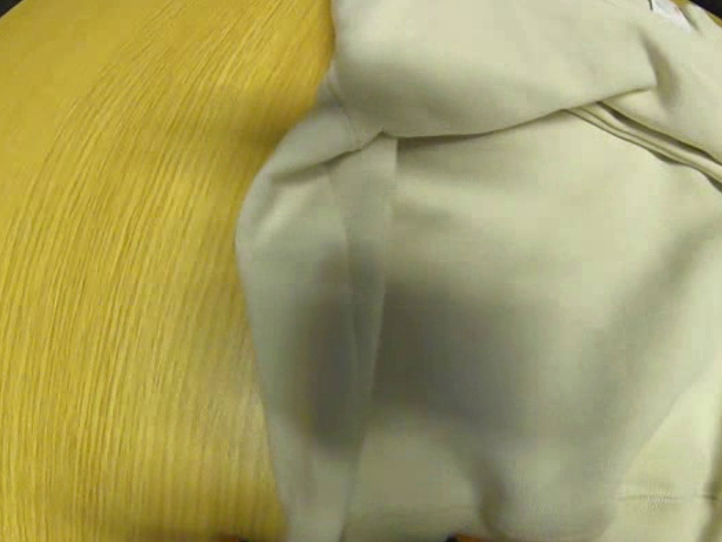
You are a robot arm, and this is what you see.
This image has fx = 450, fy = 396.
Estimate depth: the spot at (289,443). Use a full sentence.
The camera is separated from the spot at (289,443) by 13.2 cm.
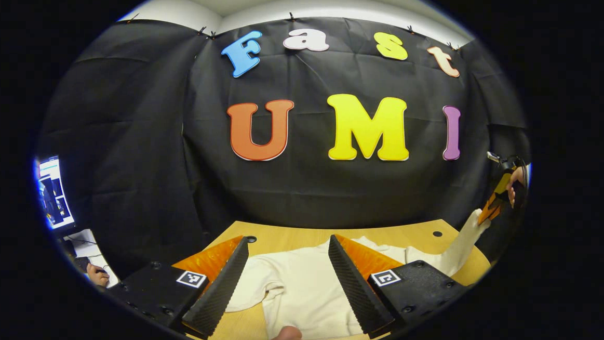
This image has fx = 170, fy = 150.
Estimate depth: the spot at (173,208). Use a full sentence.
The camera is separated from the spot at (173,208) by 64.1 cm.
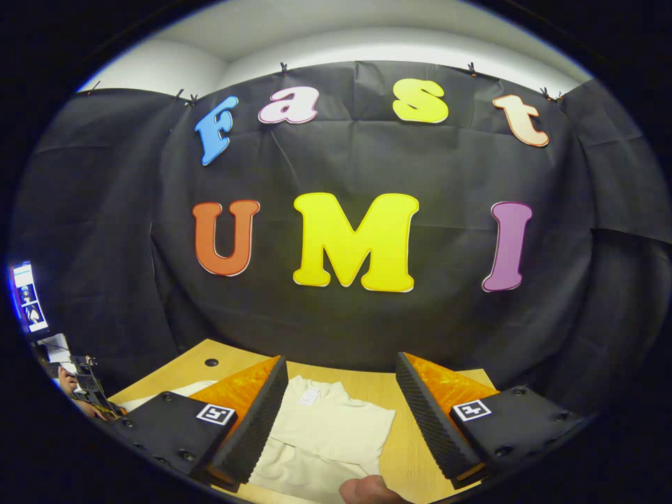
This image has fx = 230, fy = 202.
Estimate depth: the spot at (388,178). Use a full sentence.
The camera is separated from the spot at (388,178) by 65.7 cm.
